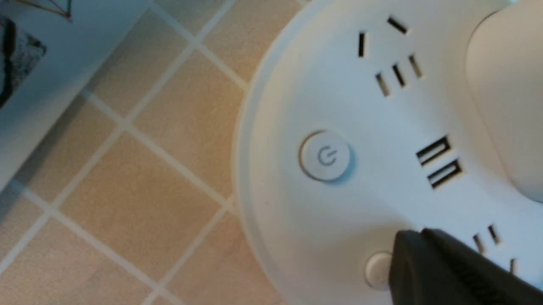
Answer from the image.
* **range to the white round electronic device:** 119 millimeters.
